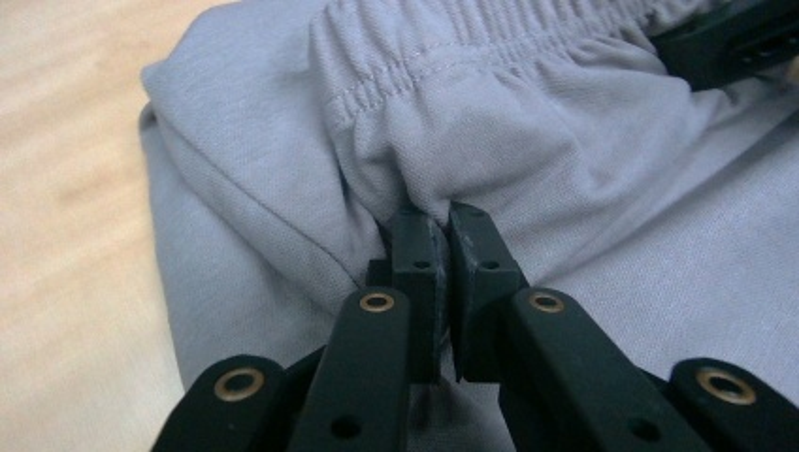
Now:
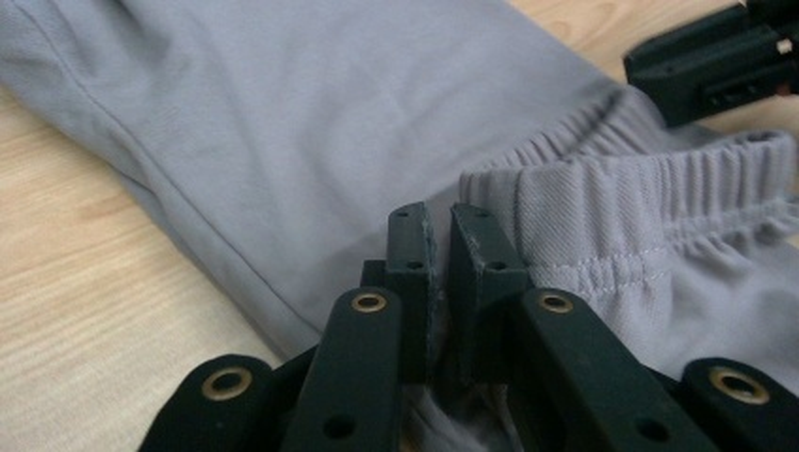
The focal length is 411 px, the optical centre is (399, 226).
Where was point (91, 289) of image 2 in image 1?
[70, 275]
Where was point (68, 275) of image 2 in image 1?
[49, 263]
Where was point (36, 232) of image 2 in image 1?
[19, 220]
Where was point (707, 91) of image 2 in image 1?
moved
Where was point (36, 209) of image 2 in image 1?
[19, 197]
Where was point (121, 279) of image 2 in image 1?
[100, 264]
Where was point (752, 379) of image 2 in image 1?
on the gripper
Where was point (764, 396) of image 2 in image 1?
on the gripper
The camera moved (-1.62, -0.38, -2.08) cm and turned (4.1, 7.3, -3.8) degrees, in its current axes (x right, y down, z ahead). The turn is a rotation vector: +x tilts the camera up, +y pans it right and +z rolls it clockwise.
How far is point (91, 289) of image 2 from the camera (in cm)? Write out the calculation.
Match in image 1: (70, 275)
Lens distortion: small
Without the rotation = (70, 275) rotated by (-4.1, -7.3, 3.8) degrees = (-34, 286)
Shift in x = -34 − 91 = -125 px
Pixels from centre = -34 − 399 = -433 px
Depth = (focal length × move right − pixels from centre × move ahead) / shift = (411 × (-1.62) − (-433) × (-2.08)) / (-125) = (-665.82 − 900.64) / (-125) = -1566.46 / (-125) = 12.5 cm
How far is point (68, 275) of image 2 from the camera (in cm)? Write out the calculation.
Match in image 1: (49, 263)
Lens distortion: small
Without the rotation = (49, 263) rotated by (-4.1, -7.3, 3.8) degrees = (-59, 271)
Shift in x = -59 − 68 = -127 px
Pixels from centre = -59 − 399 = -458 px
Depth = (focal length × move right − pixels from centre × move ahead) / shift = (411 × (-1.62) − (-458) × (-2.08)) / (-127) = (-665.82 − 952.64) / (-127) = -1618.46 / (-127) = 12.7 cm
